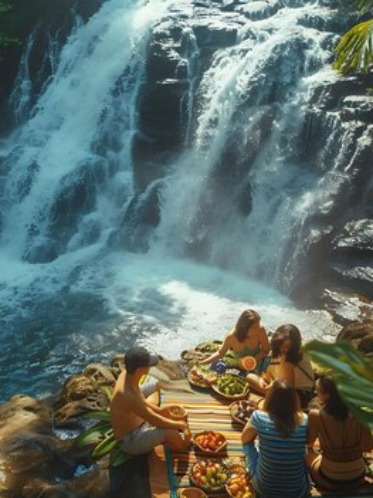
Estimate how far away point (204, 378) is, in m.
5.689
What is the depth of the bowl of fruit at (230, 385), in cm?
547.3
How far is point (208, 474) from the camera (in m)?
4.035
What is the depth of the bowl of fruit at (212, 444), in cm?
443.0
